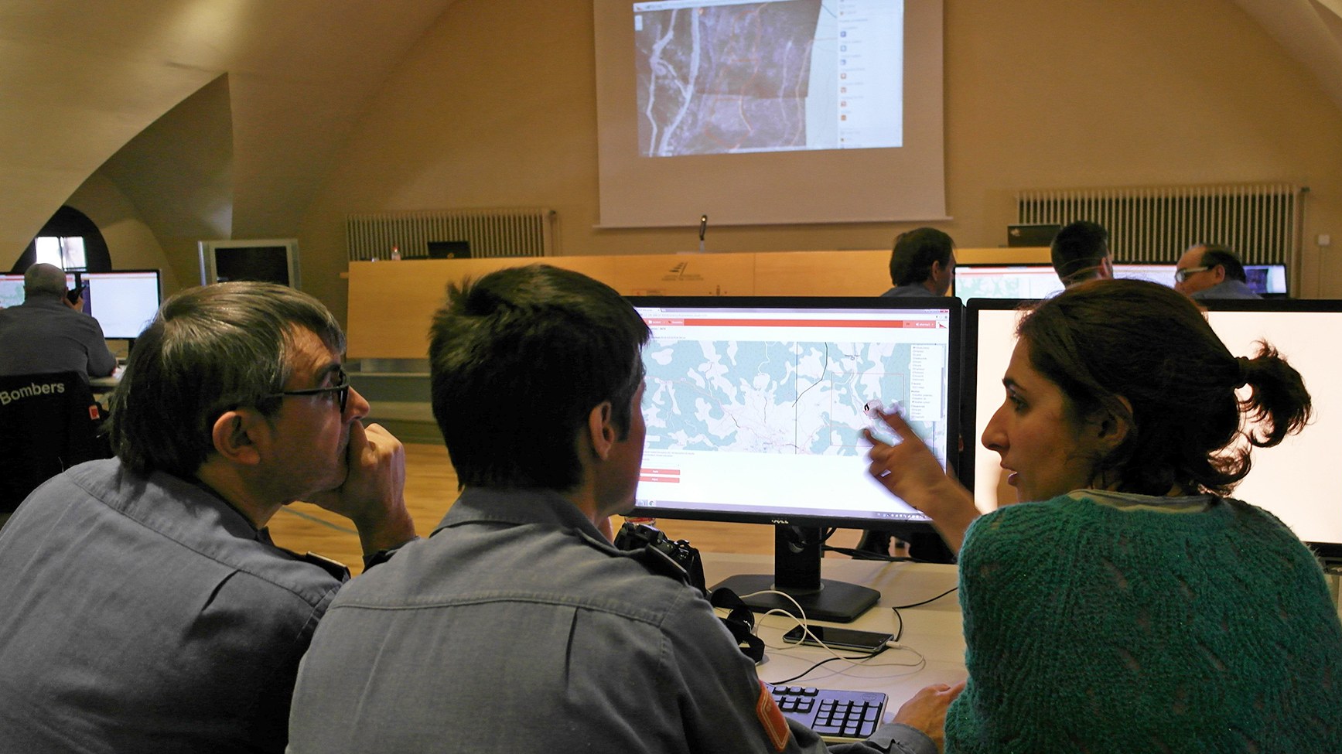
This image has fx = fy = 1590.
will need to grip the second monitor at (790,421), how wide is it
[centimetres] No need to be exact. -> 53 centimetres
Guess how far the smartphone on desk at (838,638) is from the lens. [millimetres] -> 2152 millimetres
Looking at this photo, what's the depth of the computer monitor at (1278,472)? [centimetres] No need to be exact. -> 213 centimetres
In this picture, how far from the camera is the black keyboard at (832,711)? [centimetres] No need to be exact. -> 188 centimetres
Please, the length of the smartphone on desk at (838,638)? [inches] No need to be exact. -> 6 inches
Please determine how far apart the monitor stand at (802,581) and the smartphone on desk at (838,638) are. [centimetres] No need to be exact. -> 18 centimetres
